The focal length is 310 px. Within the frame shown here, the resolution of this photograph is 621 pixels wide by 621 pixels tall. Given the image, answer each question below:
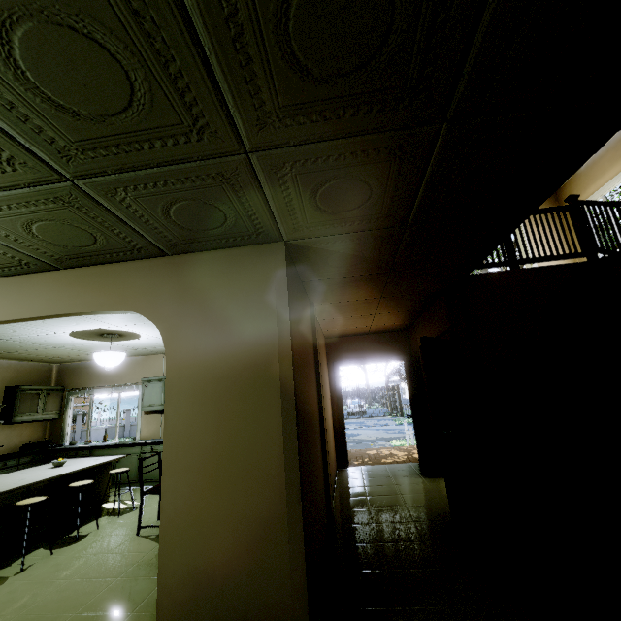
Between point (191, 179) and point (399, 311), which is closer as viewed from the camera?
point (191, 179)

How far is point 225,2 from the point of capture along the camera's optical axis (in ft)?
3.29

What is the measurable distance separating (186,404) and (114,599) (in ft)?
6.44

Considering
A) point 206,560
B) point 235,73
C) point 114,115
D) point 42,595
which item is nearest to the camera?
point 235,73

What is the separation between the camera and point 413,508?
4.09 meters

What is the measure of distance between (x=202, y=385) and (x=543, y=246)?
4.91m

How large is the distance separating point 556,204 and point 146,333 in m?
9.47

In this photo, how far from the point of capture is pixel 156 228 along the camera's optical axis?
2.24 m

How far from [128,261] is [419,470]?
5995 millimetres

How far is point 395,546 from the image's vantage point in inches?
124

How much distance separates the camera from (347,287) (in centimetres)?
387

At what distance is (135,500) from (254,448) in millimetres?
4897

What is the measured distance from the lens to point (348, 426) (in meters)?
23.1

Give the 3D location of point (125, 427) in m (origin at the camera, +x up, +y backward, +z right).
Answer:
(-10.84, -28.78, -17.13)

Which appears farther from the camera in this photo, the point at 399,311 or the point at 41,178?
the point at 399,311

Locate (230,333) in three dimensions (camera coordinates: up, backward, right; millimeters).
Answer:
(-179, -2441, -629)

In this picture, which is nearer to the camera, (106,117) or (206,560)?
(106,117)

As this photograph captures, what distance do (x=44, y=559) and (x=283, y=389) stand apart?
382 centimetres

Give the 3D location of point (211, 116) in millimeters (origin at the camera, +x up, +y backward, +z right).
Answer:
(874, -1401, -449)

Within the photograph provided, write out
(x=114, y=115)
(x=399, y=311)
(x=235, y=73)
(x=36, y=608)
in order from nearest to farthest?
(x=235, y=73)
(x=114, y=115)
(x=36, y=608)
(x=399, y=311)

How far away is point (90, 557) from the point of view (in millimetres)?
3479

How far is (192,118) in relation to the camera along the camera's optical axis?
140 centimetres

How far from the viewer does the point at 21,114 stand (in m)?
1.32
